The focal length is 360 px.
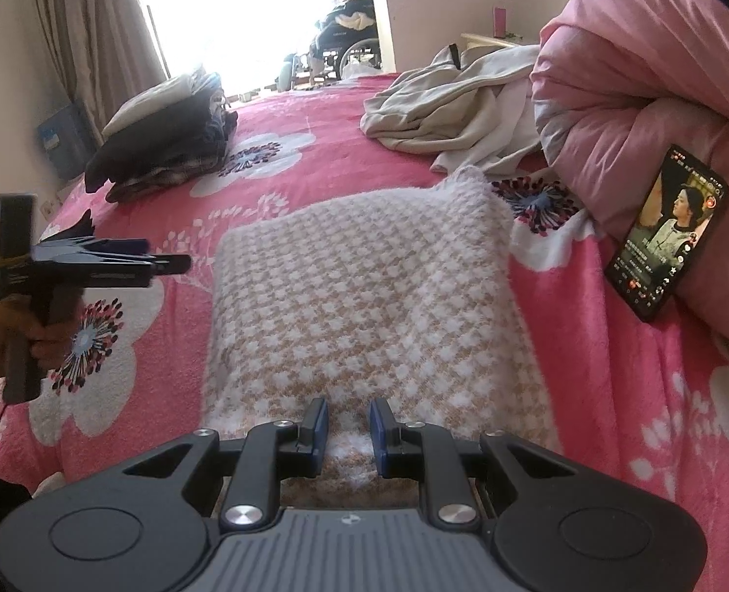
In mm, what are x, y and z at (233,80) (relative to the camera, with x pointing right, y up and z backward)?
(-933, 1597, -2214)

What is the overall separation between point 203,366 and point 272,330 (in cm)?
12.3

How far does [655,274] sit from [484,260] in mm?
201

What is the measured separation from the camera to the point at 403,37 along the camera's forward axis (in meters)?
1.507

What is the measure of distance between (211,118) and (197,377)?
1.571 feet

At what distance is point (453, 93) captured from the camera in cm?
49.6

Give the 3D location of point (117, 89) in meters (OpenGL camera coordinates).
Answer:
(-1.220, 1.079, -1.309)

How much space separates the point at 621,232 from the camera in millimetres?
313

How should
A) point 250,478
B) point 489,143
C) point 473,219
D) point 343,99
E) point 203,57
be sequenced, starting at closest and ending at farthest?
point 250,478
point 473,219
point 489,143
point 343,99
point 203,57

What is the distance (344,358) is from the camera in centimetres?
18.5

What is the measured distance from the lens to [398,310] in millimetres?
207

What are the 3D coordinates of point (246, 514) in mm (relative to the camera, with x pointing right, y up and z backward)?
(-20, -37, -52)

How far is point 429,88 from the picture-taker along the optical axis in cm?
59.2

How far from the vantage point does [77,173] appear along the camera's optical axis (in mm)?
1339

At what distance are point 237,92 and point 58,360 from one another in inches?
106.95

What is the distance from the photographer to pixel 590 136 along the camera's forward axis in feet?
1.008

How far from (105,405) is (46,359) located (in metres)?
0.074

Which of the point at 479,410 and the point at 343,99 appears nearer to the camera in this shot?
the point at 479,410

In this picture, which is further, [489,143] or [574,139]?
[489,143]

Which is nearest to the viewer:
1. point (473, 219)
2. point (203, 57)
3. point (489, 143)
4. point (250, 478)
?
point (250, 478)

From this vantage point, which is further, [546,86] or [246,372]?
[546,86]

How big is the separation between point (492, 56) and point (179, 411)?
0.732m

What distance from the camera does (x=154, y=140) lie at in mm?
518
